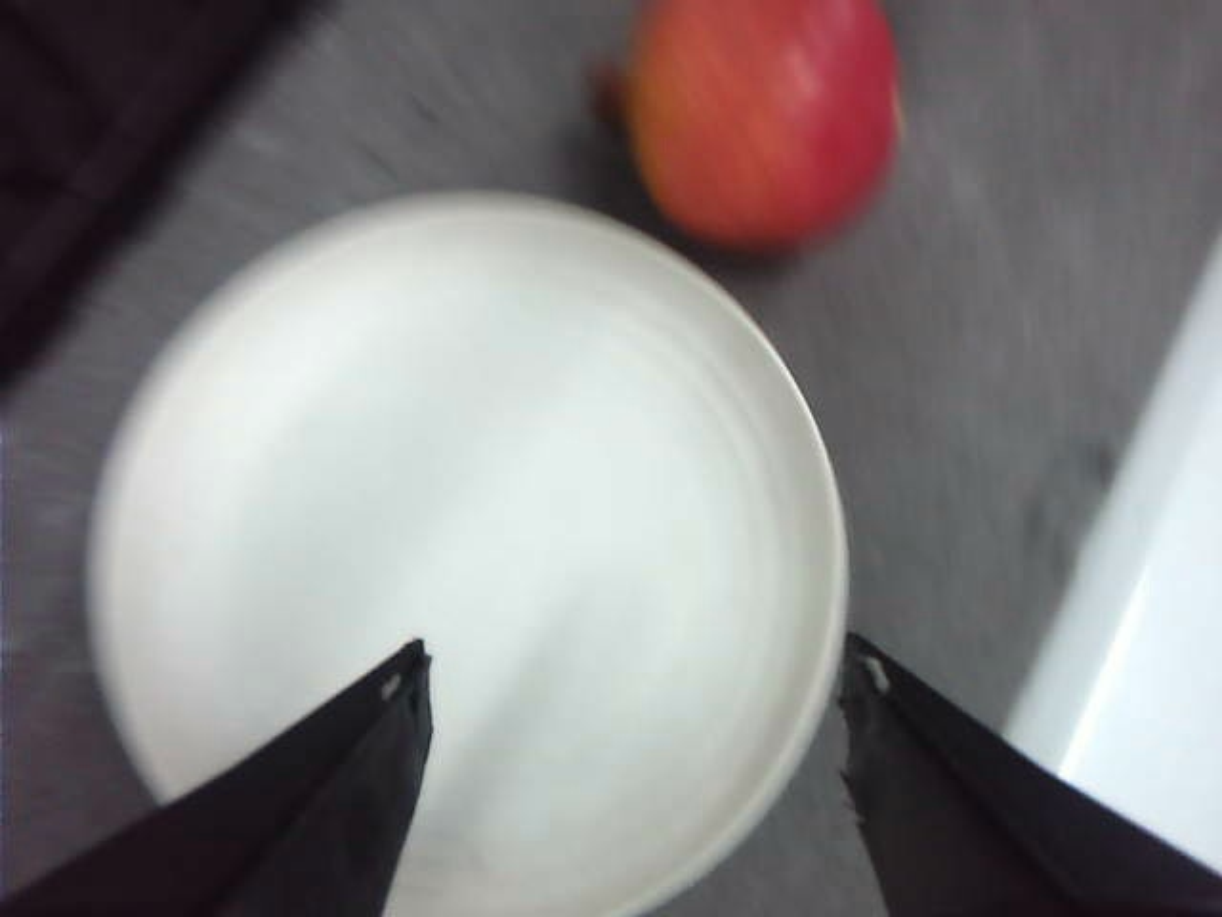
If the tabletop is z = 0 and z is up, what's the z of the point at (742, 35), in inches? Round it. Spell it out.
Three inches.
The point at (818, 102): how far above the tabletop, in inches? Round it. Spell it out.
Three inches.
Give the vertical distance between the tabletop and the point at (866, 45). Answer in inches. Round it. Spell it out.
Three inches.
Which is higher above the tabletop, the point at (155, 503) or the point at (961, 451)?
The point at (155, 503).
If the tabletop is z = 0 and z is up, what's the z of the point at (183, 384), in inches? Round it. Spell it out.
One inch.
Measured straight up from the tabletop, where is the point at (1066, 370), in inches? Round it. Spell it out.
Zero inches.
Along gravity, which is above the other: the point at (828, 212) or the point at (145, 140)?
The point at (828, 212).
